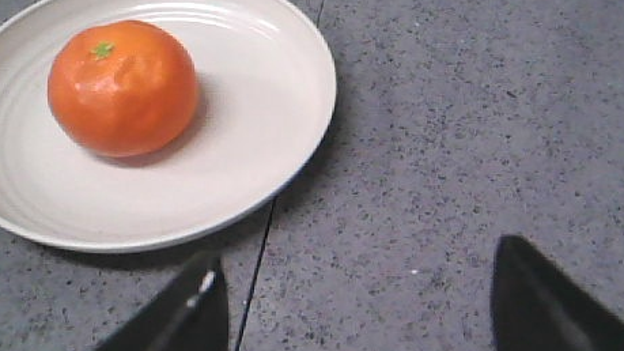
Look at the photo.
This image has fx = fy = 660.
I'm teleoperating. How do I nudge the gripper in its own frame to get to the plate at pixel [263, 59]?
left by 5.6 cm, down by 4.0 cm, forward by 28.9 cm
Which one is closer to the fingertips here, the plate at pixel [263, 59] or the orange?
orange
